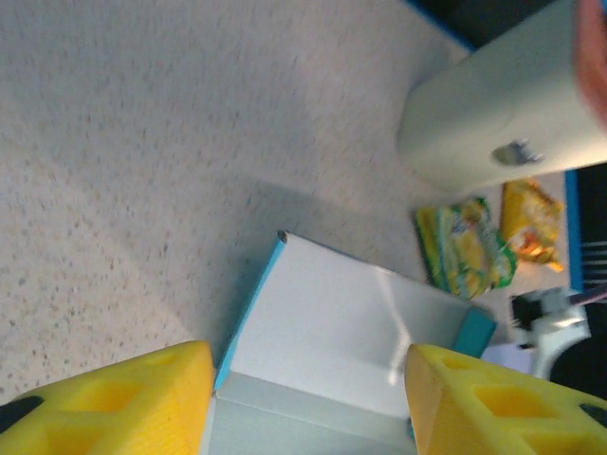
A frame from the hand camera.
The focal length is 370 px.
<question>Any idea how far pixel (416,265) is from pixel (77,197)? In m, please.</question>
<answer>0.363 metres</answer>
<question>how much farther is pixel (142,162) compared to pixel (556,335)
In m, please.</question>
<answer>0.045 metres</answer>
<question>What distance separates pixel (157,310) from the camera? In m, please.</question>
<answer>0.286 metres</answer>
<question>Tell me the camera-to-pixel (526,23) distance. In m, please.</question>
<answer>0.354 metres</answer>
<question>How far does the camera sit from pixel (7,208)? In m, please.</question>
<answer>0.244 metres</answer>
